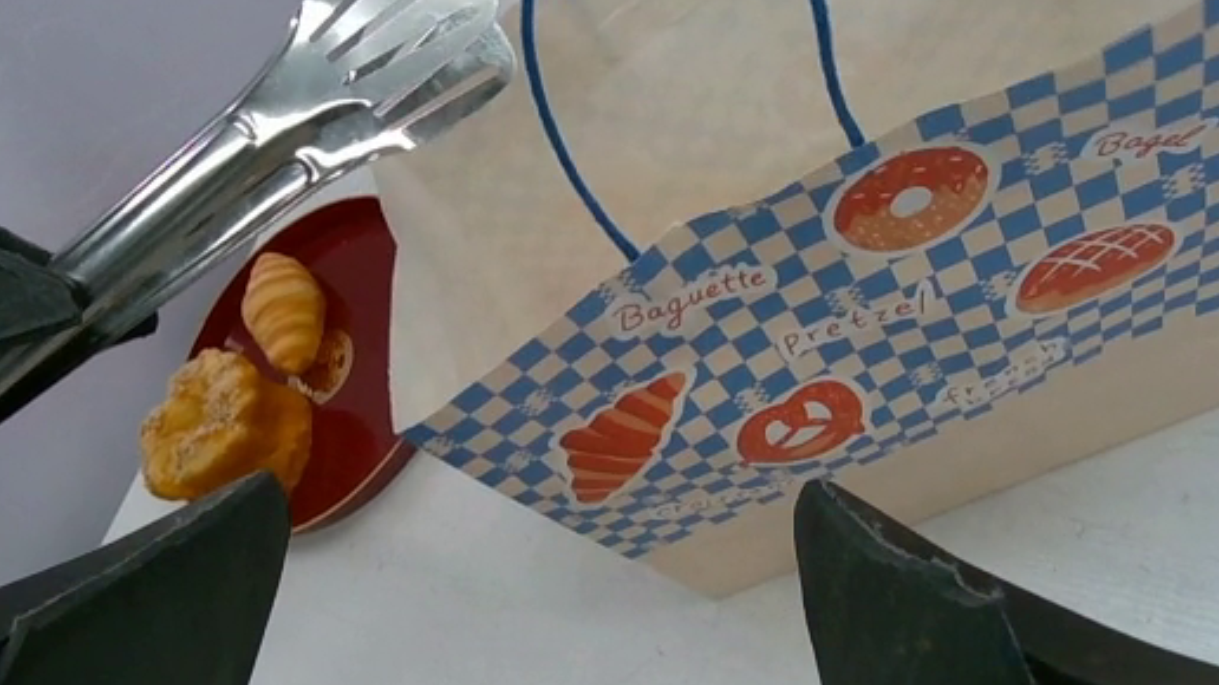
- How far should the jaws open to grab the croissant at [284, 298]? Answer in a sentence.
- It measures about 0.07 m.
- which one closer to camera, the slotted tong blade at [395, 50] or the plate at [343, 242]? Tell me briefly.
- Going with the slotted tong blade.
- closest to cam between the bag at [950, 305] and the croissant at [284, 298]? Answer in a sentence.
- The bag is closer.
